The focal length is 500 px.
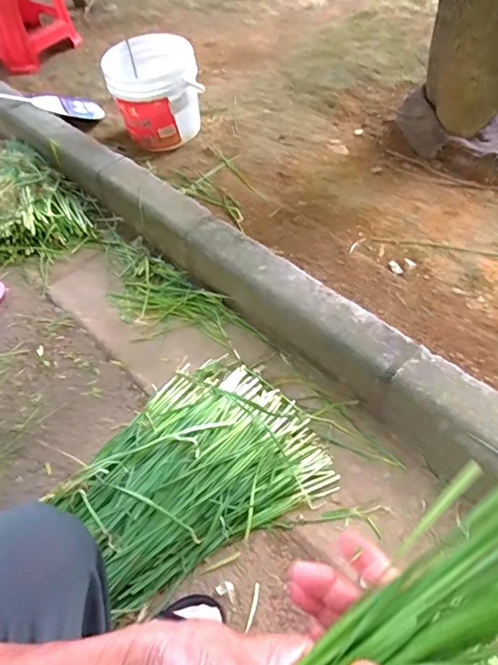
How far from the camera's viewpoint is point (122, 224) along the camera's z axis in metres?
1.223

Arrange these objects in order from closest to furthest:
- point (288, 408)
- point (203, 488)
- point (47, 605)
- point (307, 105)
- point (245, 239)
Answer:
point (47, 605) → point (203, 488) → point (288, 408) → point (245, 239) → point (307, 105)

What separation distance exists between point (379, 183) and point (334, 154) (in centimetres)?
15.2

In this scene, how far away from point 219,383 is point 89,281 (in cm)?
46.2

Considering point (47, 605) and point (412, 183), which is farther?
point (412, 183)

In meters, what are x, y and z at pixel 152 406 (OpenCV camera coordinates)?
(-0.165, 0.127, 0.851)

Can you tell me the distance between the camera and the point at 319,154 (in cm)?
129.9

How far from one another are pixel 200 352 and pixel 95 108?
92.6 cm

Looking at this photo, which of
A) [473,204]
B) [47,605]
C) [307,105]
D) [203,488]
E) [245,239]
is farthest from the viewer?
[307,105]

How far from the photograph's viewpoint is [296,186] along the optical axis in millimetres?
1230

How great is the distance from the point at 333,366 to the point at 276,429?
16.6 cm

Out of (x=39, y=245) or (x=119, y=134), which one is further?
(x=119, y=134)

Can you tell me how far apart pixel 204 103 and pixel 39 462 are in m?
1.156

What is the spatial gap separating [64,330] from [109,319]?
94mm

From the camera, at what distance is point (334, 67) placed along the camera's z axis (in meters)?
1.516

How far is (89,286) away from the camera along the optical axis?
44.08 inches

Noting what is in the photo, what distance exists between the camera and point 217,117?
146.5 cm

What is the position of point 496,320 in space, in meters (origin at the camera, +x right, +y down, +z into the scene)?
(0.480, -0.023, 0.967)

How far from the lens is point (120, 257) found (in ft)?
3.838

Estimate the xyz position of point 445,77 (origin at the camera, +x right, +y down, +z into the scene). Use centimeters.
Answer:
(45.7, -59.0, 115.6)

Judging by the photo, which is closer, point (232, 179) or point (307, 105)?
point (232, 179)

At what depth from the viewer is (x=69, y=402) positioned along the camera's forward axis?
0.922 metres

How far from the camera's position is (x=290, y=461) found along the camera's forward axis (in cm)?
80.9
